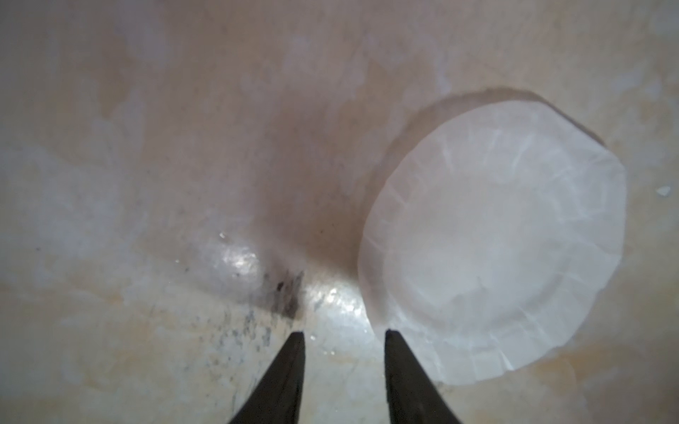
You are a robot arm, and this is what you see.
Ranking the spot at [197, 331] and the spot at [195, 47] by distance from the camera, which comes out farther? The spot at [197, 331].
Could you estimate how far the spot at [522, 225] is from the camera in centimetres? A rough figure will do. Roughly 11cm.
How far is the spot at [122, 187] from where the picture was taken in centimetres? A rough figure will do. Roughly 8cm.
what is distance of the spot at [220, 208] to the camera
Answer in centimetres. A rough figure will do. Roughly 9cm.
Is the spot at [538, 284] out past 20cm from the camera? No.
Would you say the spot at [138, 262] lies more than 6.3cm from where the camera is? Yes.
